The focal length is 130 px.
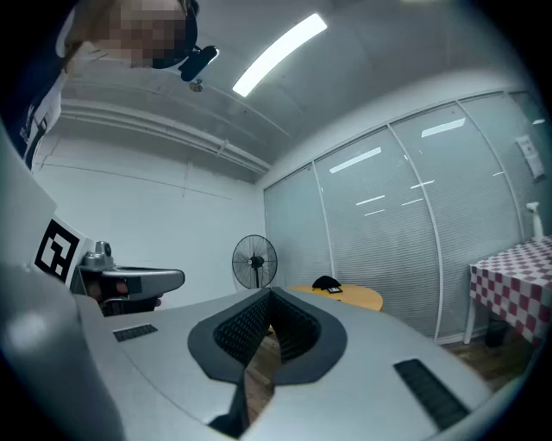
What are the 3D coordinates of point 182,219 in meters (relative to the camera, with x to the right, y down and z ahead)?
(-1.229, -0.024, 1.520)

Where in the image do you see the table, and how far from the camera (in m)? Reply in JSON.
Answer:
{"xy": [348, 298], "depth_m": 0.746}

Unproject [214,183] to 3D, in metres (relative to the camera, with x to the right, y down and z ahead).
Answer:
(-1.007, -0.616, 2.007)

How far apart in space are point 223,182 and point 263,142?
45.53 inches

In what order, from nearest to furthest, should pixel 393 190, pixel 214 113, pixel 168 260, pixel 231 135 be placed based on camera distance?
pixel 393 190
pixel 168 260
pixel 214 113
pixel 231 135

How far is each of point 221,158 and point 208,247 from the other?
1692mm

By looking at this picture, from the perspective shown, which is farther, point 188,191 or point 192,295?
point 188,191

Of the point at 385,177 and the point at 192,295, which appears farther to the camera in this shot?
the point at 192,295

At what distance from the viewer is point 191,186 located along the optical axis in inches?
67.93

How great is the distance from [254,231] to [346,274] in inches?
60.61

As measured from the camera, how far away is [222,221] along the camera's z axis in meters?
1.91

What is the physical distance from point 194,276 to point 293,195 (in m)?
1.75

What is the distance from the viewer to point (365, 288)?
862 mm

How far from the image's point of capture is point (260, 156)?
266.4 cm

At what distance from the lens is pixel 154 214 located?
50.49 inches

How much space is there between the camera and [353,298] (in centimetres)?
73.0

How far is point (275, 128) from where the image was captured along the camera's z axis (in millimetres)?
2312

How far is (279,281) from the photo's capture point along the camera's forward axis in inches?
73.25
